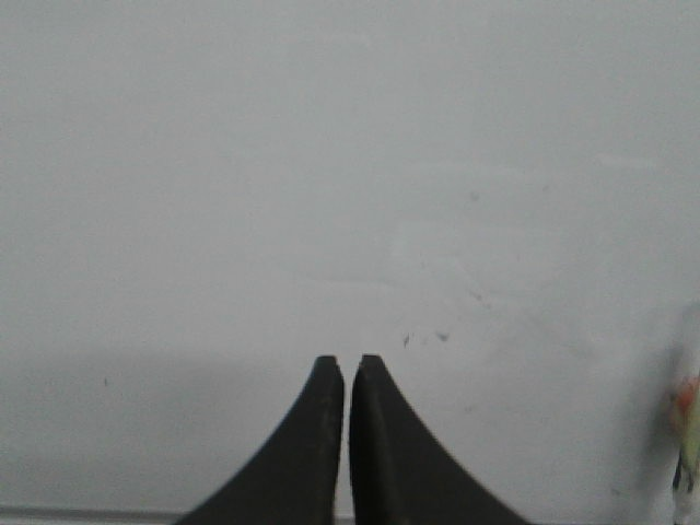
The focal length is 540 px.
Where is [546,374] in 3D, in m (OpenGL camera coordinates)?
(0.097, -0.066, -0.268)

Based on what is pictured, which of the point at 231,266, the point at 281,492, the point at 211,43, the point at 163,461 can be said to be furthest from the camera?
the point at 163,461

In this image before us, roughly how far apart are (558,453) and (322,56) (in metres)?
0.231

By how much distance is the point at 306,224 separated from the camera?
24.6 cm

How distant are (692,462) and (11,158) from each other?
342mm

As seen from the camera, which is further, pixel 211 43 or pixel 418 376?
pixel 418 376

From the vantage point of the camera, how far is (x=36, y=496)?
0.296 metres

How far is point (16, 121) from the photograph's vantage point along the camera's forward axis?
23.3 cm

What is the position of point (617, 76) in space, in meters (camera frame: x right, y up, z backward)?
(0.110, 0.068, -0.225)

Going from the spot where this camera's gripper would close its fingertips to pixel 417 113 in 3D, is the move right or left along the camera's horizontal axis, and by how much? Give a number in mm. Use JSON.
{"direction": "right", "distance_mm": 29}

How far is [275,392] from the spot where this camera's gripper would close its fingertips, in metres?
0.168

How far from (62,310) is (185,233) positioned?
0.237 ft

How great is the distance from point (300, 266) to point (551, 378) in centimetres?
13.7

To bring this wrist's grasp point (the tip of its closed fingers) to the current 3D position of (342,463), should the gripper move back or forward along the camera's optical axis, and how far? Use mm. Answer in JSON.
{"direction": "back", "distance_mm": 23}

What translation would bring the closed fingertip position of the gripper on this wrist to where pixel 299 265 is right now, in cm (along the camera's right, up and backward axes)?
(-2.4, 2.2, -13.5)

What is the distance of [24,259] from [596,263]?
10.40 inches

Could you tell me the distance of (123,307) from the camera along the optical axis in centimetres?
25.9

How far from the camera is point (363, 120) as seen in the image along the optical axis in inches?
9.13

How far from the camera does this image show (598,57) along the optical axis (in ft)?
0.731

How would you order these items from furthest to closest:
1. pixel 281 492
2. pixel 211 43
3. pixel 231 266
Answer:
pixel 231 266, pixel 211 43, pixel 281 492

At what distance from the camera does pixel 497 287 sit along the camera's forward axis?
0.254 meters

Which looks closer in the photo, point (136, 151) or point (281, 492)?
point (281, 492)

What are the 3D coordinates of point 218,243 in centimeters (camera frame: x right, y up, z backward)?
(-6.1, -0.1, -24.9)

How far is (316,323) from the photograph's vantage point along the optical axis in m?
0.261

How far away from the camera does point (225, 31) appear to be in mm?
221

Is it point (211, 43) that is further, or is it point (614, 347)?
point (614, 347)

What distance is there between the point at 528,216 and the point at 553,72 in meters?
0.061
